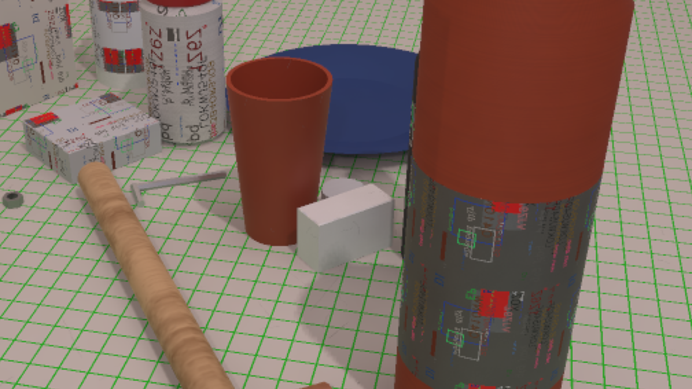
Less than 70 in between the lens and the bottle seen at 118,7? Reply YES or NO. -> YES
Where along the depth axis is point 533,344, counting from the camera? Use inches. Just the number. -> 19.2
Estimate the extra distance from the camera to point 153,57 compared with point 243,109. Use inches. Just the number. -> 5.4
How much distance separates the camera from point 188,8? Use inches. Just the number. -> 29.5
is point 382,362 nearer to camera compared to point 139,142
Reply YES or NO. -> YES
